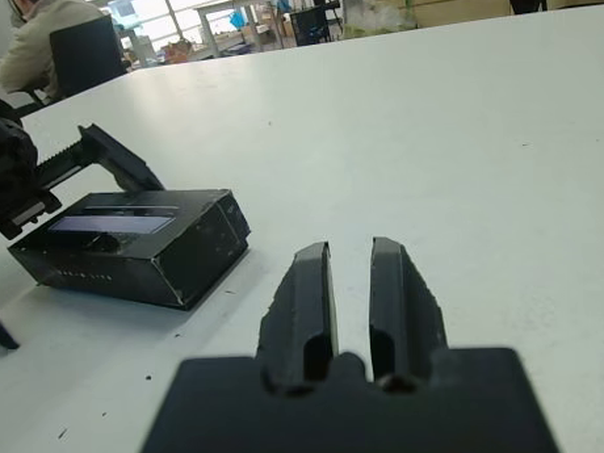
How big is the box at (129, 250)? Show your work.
Actual size ≈ 12.7 cm
Endpoints: (11, 253), (246, 248)
Size in pixels = sqrt((246 - 11)^2 + (253 - 248)^2) = 235 px
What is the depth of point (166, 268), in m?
0.162
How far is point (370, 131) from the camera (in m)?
0.306
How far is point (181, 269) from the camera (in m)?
0.169
